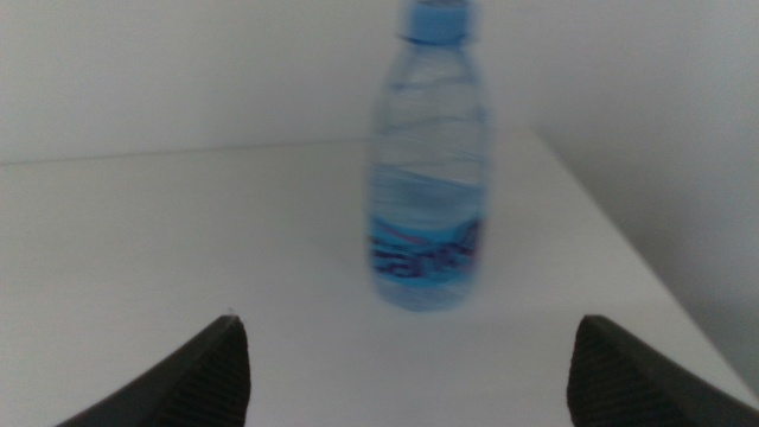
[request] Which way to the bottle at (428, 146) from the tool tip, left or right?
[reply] Right, I think.
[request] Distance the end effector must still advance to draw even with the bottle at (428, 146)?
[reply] 0.16 metres.
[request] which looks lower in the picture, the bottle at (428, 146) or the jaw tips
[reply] The jaw tips are lower in the picture.
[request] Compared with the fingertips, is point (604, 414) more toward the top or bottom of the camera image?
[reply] Point (604, 414) is closer to the bottom edge than the fingertips.
